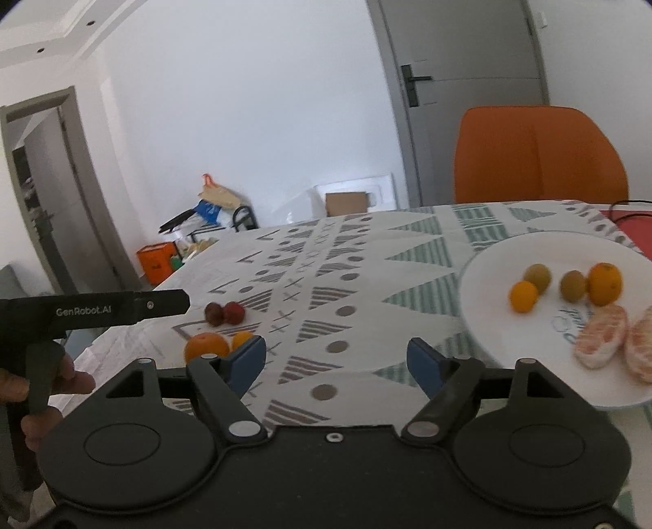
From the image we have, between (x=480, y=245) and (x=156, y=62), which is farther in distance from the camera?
(x=156, y=62)

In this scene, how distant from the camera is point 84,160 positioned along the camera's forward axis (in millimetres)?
1837

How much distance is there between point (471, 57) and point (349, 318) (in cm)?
159.6

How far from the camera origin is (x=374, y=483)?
4.2 cm

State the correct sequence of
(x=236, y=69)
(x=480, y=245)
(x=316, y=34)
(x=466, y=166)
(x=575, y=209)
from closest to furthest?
(x=480, y=245) → (x=575, y=209) → (x=466, y=166) → (x=316, y=34) → (x=236, y=69)

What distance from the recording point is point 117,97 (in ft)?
5.615

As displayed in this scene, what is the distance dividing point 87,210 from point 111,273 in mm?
645

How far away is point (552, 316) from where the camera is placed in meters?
0.195

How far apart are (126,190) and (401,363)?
2.799m

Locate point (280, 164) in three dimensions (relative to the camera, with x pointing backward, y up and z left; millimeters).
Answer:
(-1739, 632, 326)

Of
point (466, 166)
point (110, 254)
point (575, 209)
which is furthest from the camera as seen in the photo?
point (110, 254)

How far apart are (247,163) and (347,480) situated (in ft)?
6.438

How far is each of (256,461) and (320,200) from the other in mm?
1741

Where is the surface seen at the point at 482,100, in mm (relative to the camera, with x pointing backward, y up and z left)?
(-1264, 873, -764)

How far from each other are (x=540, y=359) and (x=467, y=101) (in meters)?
1.558

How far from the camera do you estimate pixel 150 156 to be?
1915 millimetres

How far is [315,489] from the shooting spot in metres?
0.041

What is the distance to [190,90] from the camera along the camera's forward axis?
1.602 m

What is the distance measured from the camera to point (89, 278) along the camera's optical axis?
2.363 metres

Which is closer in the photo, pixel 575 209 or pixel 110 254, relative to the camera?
pixel 575 209

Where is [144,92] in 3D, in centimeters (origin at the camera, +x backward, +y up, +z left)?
(-165.8, 132.4, 142.5)

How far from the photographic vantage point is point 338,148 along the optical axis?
1.611m

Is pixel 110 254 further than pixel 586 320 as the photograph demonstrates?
Yes
